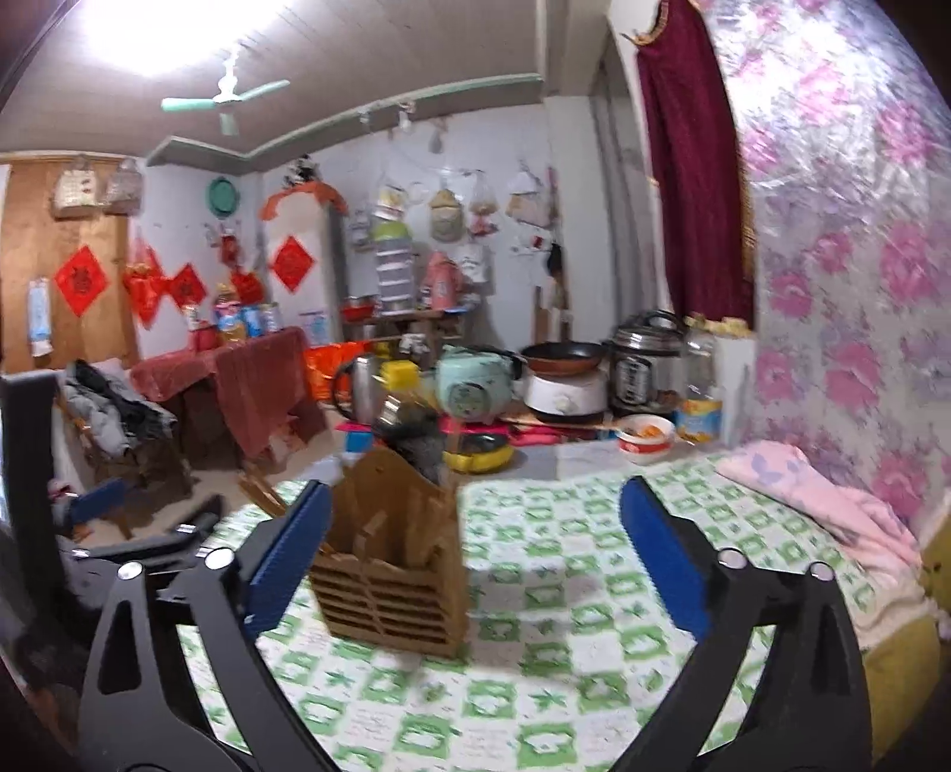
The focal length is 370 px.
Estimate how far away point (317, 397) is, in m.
2.15
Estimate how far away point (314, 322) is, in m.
2.41
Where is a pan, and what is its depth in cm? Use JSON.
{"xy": [556, 363], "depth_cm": 90.8}
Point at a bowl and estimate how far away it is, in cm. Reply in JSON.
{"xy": [639, 449], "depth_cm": 65.7}
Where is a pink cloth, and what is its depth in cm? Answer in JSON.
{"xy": [758, 467], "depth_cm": 46.4}
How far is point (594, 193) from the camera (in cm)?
203.7
